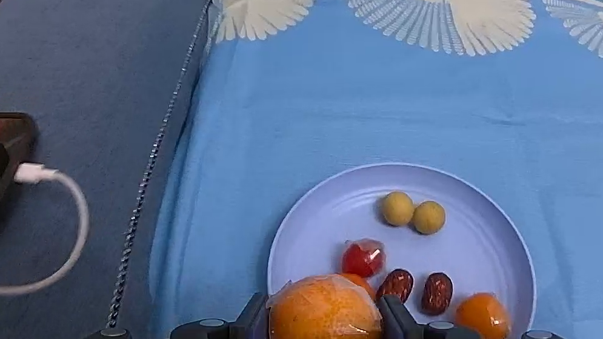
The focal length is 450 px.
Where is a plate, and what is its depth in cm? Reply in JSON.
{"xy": [494, 215], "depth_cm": 34.9}
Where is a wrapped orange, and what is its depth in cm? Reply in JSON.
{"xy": [325, 331], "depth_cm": 12.1}
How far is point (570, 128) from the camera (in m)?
0.44
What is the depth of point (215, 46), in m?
0.49
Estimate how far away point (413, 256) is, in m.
0.35
